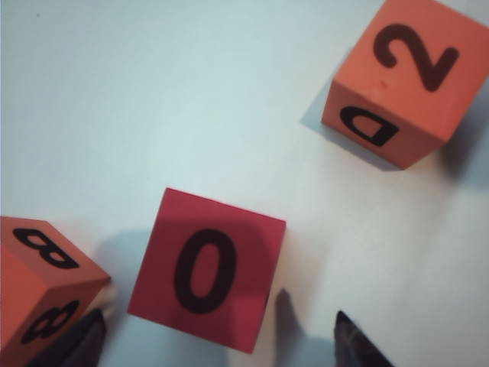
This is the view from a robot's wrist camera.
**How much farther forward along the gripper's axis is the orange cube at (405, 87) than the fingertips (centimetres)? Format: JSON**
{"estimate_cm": 7}

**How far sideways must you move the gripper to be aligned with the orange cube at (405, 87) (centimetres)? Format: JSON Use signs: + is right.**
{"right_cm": 7}

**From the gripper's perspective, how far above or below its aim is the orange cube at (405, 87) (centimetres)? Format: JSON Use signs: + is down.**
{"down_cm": -5}

